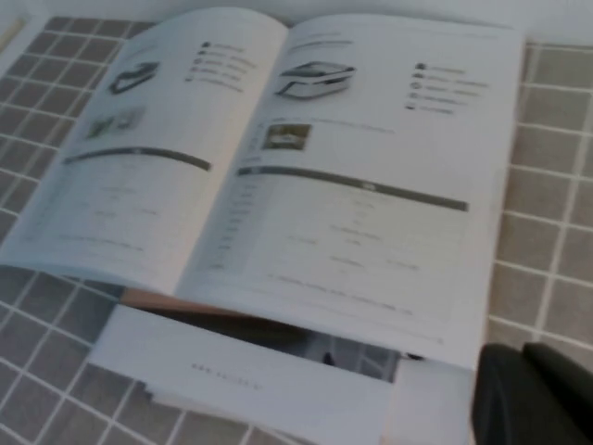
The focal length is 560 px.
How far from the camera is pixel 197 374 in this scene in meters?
0.377

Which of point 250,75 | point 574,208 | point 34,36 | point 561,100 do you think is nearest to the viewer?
point 574,208

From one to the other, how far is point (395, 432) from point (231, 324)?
0.132 meters

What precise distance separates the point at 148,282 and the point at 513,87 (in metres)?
0.310

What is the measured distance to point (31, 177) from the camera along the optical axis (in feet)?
1.827

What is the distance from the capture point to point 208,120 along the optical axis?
476 millimetres

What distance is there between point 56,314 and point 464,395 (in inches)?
12.55

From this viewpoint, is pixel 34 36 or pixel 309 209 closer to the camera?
pixel 309 209

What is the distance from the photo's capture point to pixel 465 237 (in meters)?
0.373

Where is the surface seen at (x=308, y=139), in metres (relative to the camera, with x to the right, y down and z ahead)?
(0.010, -0.075, 0.441)

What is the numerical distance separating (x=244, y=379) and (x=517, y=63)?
31.6 centimetres

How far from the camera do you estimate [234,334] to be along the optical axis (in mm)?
386

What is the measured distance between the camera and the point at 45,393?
0.420m

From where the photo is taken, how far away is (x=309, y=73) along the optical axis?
1.578ft

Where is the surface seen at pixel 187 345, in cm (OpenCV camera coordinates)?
(-7.4, 7.6, 39.0)

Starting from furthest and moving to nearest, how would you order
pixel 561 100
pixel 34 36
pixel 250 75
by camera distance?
pixel 34 36, pixel 250 75, pixel 561 100

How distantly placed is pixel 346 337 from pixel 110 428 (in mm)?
175

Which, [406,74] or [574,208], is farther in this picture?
[406,74]

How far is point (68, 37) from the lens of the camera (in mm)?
672

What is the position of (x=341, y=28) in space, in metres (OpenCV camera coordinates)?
(0.041, -0.182, 0.498)

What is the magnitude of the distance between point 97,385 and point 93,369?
0.56 inches

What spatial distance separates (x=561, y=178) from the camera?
0.395 metres
